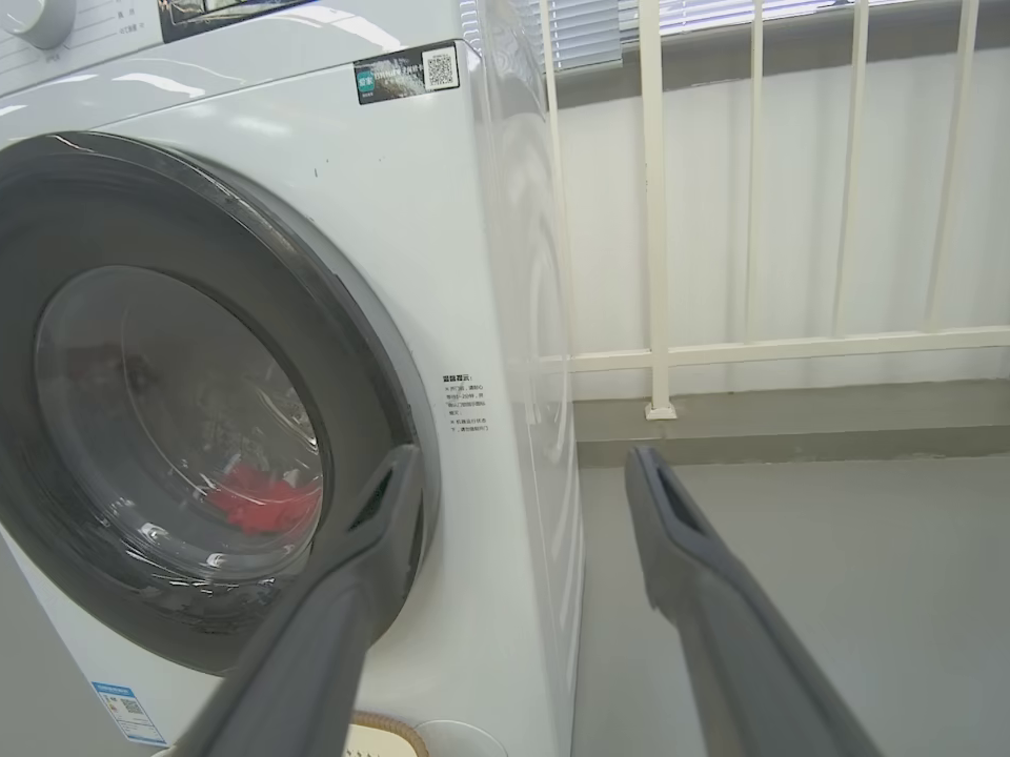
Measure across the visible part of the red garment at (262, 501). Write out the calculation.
Real span ~ 6.6 cm
Opposite edges: (254, 533), (269, 476)
Apparent span = sqrt((269 - 254)**2 + (533 - 476)**2) = 59 px
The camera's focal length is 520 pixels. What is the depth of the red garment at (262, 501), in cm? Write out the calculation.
Depth = focal length * real span / apparent span = 520 * 6.6 / 59 = 58.2 cm
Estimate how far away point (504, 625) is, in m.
0.464
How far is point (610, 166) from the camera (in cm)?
122.9
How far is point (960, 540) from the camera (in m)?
0.851
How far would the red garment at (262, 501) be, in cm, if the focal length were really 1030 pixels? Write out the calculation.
Depth = focal length * real span / apparent span = 1030 * 6.6 / 59 = 115.2 cm
